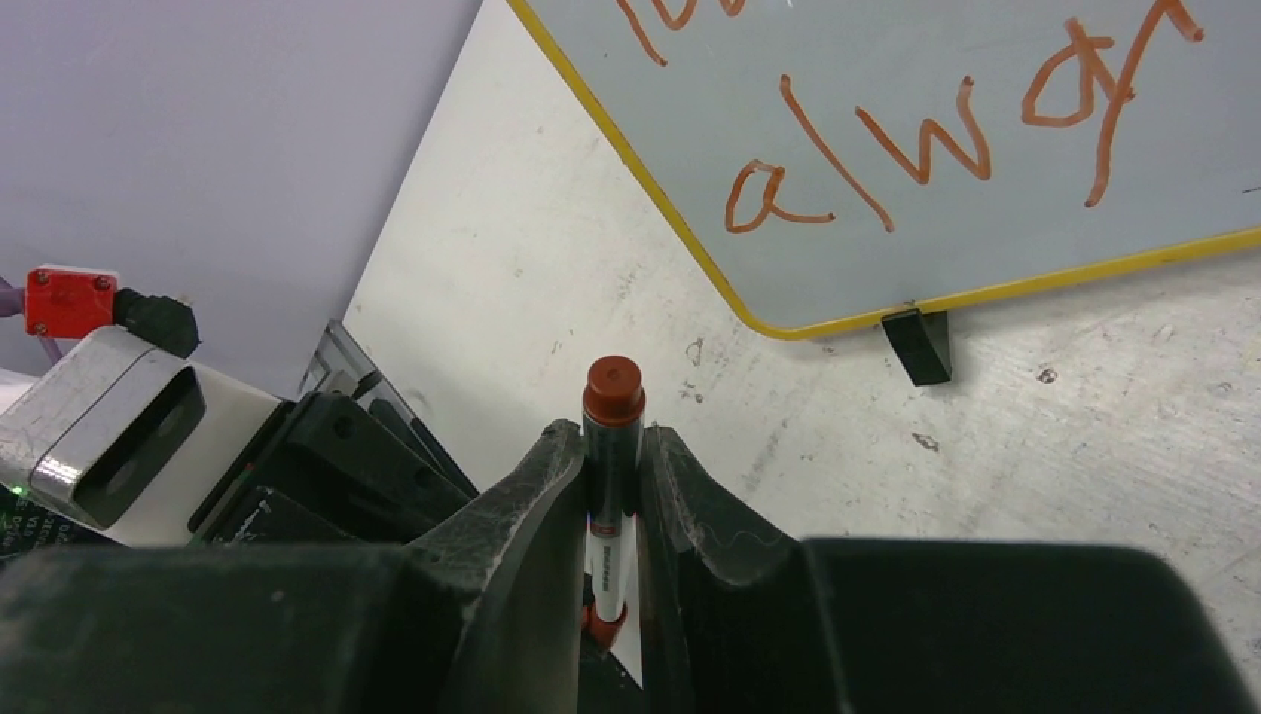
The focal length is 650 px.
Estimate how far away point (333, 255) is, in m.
0.67
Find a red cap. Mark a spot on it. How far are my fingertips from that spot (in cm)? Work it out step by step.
Where the fingertips would meet: at (613, 434), depth ~ 14.9 cm
Red cap: at (614, 400), depth ~ 10.6 cm
Forward = object depth - fingertip depth = 10.6 - 14.9 = -4.3 cm
Right of the fingertips ~ 0.1 cm
Down from the fingertips ~ -1.1 cm
Total distance = sqrt(forward**2 + right**2 + down**2) = sqrt((-4.3)**2 + 0.1**2 + (-1.1)**2) = 4.4 cm
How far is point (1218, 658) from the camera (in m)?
0.03
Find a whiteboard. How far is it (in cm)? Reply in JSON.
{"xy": [772, 107], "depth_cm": 19.6}
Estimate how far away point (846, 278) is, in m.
0.23
